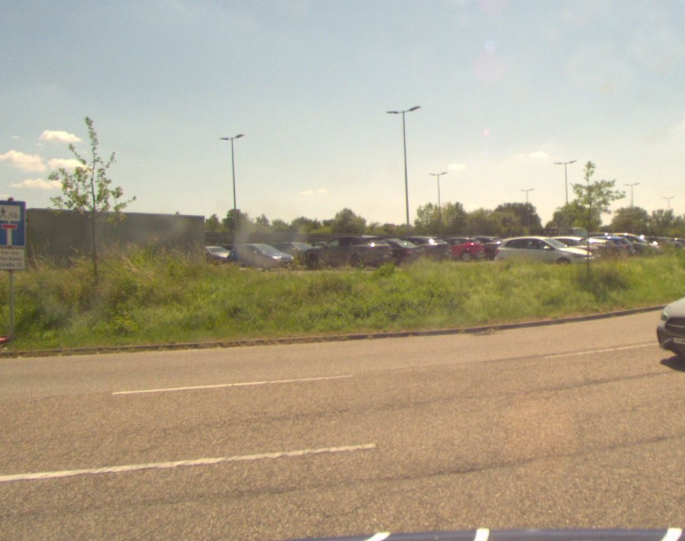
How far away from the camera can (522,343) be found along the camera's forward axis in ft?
36.4

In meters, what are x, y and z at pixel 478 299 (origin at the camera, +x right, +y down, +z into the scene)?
(3.67, 0.78, 14.60)

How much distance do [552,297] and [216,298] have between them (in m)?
8.52

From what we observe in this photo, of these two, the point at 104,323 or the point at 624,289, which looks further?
the point at 624,289

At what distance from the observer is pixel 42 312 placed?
14898mm

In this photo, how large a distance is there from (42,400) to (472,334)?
7638mm

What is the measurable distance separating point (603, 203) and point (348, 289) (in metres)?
8.63

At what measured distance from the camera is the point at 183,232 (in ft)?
73.5

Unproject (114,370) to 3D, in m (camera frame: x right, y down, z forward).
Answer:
(-3.71, 1.71, 11.21)

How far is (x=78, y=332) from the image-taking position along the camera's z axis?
46.4 ft

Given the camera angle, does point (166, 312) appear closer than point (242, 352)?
No

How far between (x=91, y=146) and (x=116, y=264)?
3694 mm

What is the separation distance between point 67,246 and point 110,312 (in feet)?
19.9

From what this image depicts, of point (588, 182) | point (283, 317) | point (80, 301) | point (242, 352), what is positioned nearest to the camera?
point (242, 352)

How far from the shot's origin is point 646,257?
24831 millimetres

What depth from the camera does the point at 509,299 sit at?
49.0 ft

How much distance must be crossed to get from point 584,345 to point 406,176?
28347 millimetres

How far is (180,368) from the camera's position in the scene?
36.1ft

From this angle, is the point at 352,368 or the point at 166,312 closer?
the point at 352,368

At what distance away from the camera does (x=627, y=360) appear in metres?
8.42

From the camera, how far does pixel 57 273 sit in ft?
63.7

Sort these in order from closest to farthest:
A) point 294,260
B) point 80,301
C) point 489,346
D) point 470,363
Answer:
1. point 470,363
2. point 489,346
3. point 80,301
4. point 294,260

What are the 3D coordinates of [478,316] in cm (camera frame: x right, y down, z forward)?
(335, 112, 1334)
